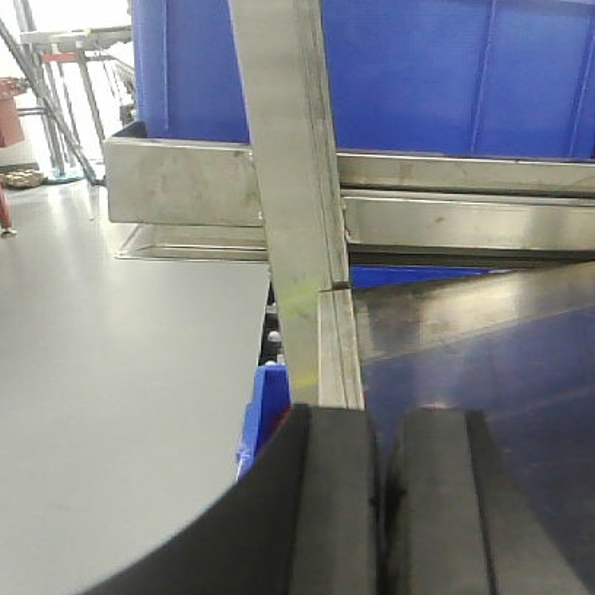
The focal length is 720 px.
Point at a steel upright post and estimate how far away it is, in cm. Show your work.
Pixel: (295, 172)
Opposite edges: (262, 199), (338, 188)
Apparent size = √((338 - 262)² + (199 - 188)²) = 77 px
Real size ≈ 5.9 cm
Distance from the camera = focal length × real size / apparent size = 720 × 5.9 / 77 = 55.2 cm
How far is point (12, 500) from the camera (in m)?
1.528
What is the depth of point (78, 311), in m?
2.505
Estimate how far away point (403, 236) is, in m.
0.580
